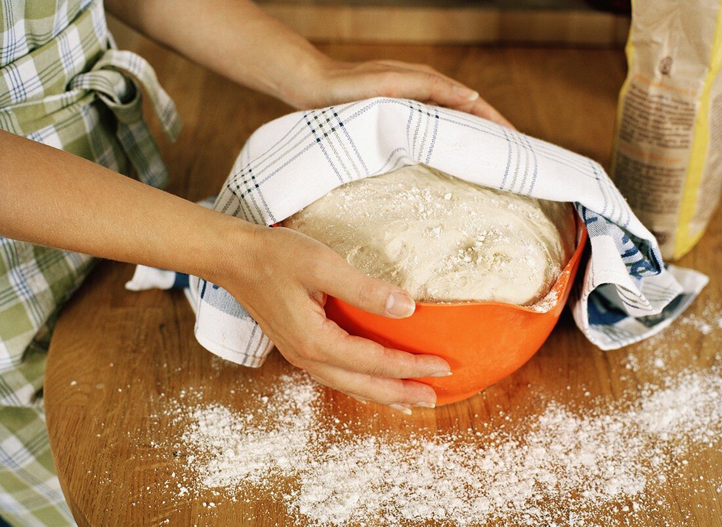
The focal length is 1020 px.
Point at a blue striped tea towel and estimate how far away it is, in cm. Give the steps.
Location: (453, 150)
Endpoints: (224, 185), (705, 275)
Apparent size = √((705 - 224)² + (275 - 185)²) = 489 px
Actual size ≈ 39.4 cm
Distance = focal length · actual size / apparent size = 1020 · 39.4 / 489 = 82.2 cm
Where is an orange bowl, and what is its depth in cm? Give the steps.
Location: (467, 333)
Endpoints: (332, 319), (557, 319)
Apparent size = 557 - 332 = 225 px
Actual size ≈ 17.0 cm
Distance = focal length · actual size / apparent size = 1020 · 17.0 / 225 = 77.1 cm
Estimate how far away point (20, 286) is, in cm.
89.7
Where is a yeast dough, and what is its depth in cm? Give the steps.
Location: (444, 236)
Endpoints: (288, 218), (570, 255)
Apparent size = √((570 - 288)² + (255 - 218)²) = 284 px
Actual size ≈ 22.1 cm
Distance = focal length · actual size / apparent size = 1020 · 22.1 / 284 = 79.4 cm
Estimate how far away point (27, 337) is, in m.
0.908
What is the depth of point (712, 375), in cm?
87.5
